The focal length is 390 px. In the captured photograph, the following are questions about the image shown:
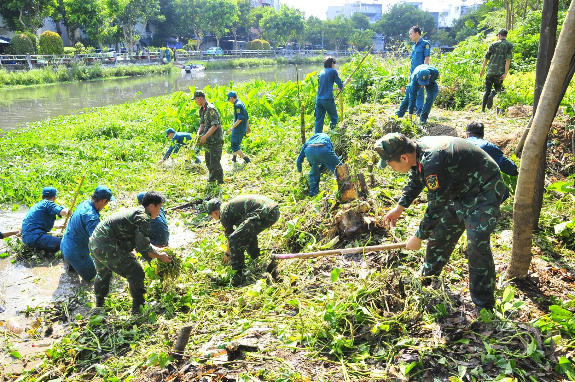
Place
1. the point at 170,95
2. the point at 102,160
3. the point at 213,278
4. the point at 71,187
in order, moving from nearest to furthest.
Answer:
the point at 213,278 → the point at 71,187 → the point at 102,160 → the point at 170,95

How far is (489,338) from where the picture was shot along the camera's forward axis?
9.97ft

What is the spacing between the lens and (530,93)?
28.0 feet

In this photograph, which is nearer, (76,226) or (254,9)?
(76,226)

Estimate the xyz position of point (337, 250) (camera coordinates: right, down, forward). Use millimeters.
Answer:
(515, 622, 4027)

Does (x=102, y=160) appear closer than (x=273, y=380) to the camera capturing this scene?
No

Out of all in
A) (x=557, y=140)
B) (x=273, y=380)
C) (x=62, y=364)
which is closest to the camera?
(x=273, y=380)

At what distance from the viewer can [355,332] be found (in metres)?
3.36

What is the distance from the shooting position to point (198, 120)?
12.4 meters

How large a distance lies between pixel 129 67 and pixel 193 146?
31580mm

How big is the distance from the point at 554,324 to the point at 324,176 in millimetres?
4731

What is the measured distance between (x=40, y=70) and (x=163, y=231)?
29.9m

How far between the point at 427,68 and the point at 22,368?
755cm

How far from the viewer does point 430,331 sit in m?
3.25

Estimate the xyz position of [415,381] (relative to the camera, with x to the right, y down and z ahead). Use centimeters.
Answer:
(94, 139, 284)

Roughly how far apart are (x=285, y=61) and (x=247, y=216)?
54.9 metres

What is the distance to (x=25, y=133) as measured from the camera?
12.2 metres

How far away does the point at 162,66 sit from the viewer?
37844mm

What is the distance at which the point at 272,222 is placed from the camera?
191 inches

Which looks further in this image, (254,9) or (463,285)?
(254,9)

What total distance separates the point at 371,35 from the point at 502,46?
214ft

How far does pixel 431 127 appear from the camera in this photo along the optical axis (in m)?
7.66

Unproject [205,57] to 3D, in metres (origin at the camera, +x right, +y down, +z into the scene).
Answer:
(-9.89, -16.13, 46.94)
